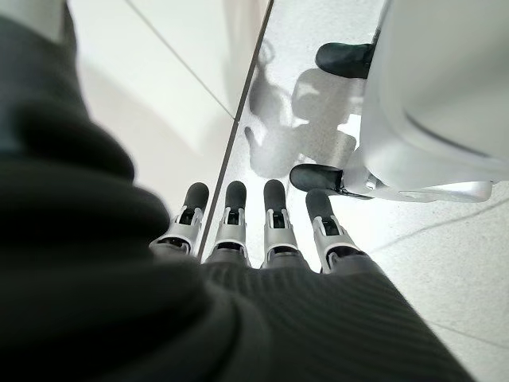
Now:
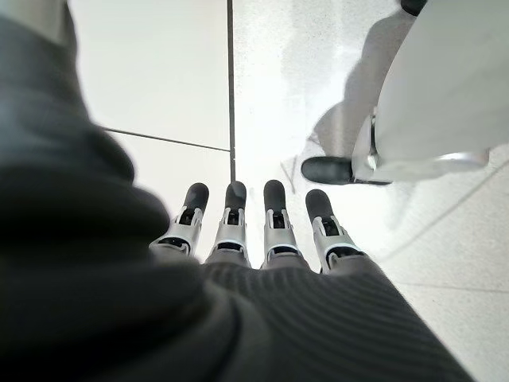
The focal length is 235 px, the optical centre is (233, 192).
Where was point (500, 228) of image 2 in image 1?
[469, 268]
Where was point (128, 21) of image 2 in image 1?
out of view
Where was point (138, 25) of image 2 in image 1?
out of view
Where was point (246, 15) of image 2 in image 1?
[288, 0]
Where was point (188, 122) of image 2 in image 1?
[204, 64]
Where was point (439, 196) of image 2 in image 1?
[420, 222]
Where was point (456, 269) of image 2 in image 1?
[418, 297]
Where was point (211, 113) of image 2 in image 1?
[229, 72]
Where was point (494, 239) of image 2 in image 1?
[460, 278]
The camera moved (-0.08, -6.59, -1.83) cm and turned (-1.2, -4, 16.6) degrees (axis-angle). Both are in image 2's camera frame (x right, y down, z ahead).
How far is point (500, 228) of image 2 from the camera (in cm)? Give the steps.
Same point in image 1: (469, 268)
Lens distortion: too large to triangulate
Depth by eye ≈ 40.2 cm
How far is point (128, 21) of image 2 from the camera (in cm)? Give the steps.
Same point in image 1: out of view, so can't triangulate
Depth by eye ≈ 24.3 cm
